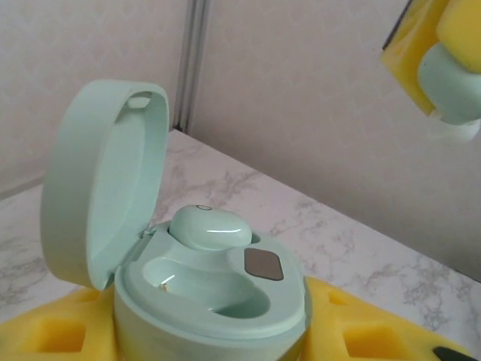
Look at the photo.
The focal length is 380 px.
the pale green earbud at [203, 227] is the destination; in depth from the camera, the charging case at [212, 323] goes farther
The vertical direction in the picture that takes the pale green earbud to the charging case at [212, 323] is down.
